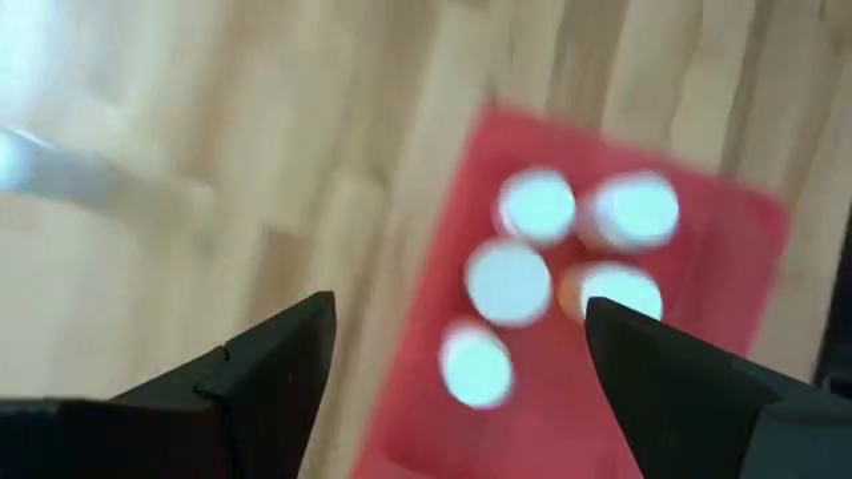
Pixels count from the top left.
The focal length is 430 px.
1. The white cap near (507, 274), relative to the gripper: left side or right side?
Right
2. Is the white cap near (507, 274) still farther away than 2.5 inches along the line the tool tip is pointing?
Yes
